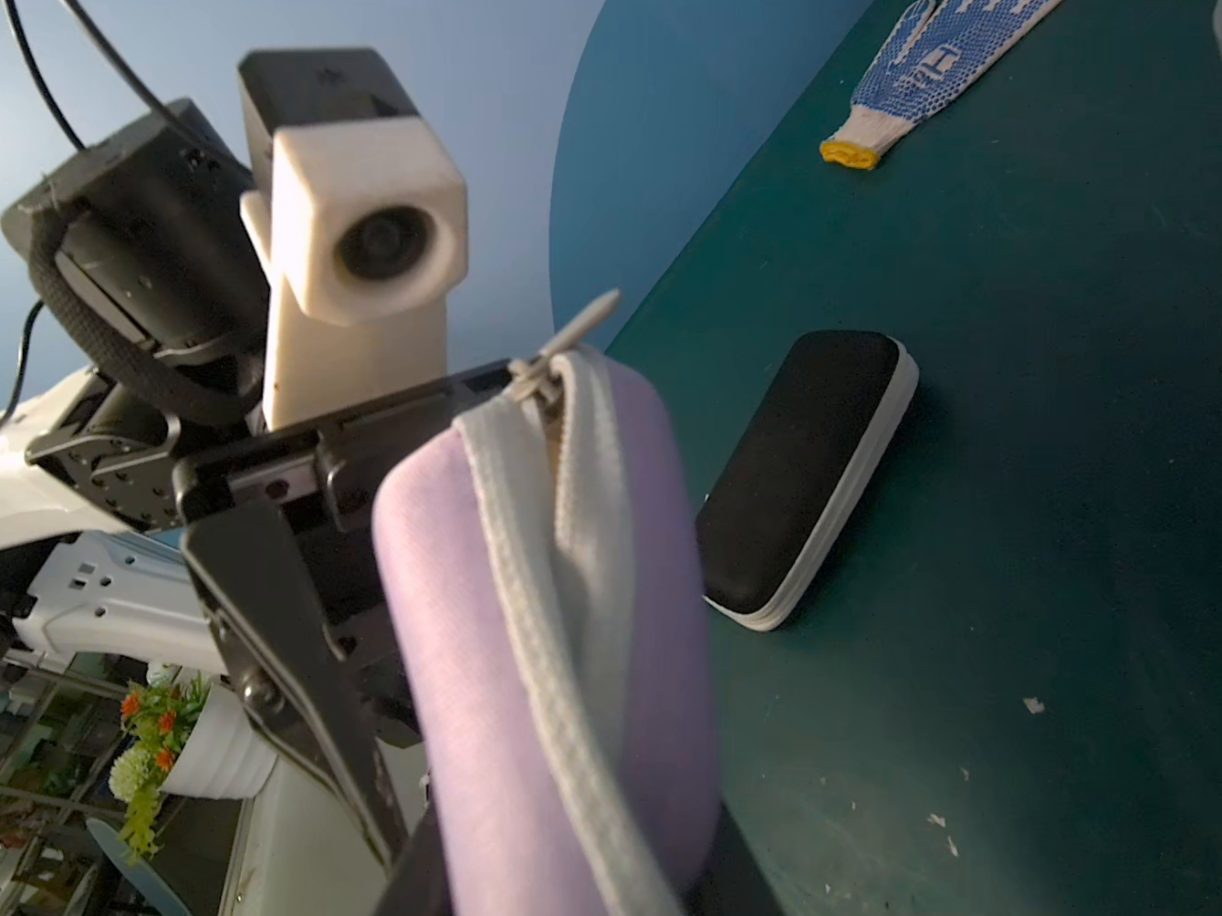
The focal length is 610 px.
Operator: Would the black sleeve seen at (804, 479) go between two walls 5 cm apart?
a: No
b: Yes
Robot: a: No
